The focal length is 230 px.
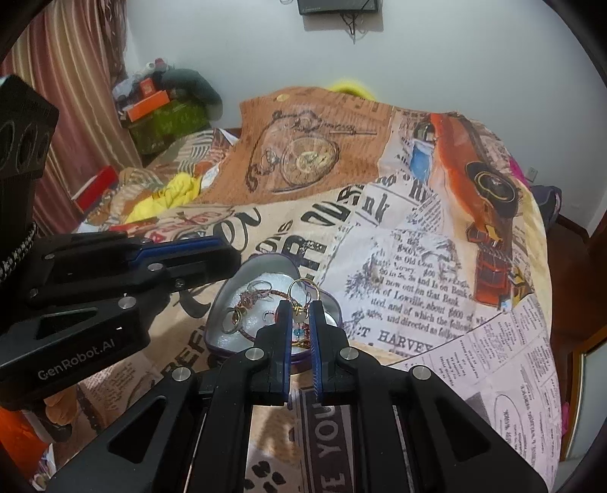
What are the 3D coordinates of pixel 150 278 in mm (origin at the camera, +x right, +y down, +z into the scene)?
(-60, 11, 82)

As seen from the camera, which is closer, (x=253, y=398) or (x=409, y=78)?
(x=253, y=398)

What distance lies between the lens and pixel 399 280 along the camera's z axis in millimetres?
198

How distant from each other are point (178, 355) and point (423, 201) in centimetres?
34.9

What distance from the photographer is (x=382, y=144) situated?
408mm

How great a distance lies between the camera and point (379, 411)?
0.165ft

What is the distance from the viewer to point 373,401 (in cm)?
5.4

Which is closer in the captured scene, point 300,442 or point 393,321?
point 300,442

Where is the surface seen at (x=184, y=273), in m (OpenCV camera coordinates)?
(-0.050, 0.010, 0.096)

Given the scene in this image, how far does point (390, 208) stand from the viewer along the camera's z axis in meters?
0.286

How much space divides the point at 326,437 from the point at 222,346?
97 millimetres

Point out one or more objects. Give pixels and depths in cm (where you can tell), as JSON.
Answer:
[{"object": "braided bracelet", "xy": [250, 296]}, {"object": "heart-shaped purple-rimmed tin", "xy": [216, 307], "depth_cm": 17.3}, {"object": "bedspread", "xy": [417, 247], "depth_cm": 21.6}, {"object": "pale bead", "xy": [300, 314]}]

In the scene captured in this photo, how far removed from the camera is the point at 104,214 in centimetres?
66.1

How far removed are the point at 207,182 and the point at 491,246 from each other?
681 millimetres

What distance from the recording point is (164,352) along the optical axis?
0.177 metres

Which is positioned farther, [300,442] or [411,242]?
[411,242]

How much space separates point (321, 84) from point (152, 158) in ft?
4.124

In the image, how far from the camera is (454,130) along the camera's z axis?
0.443m
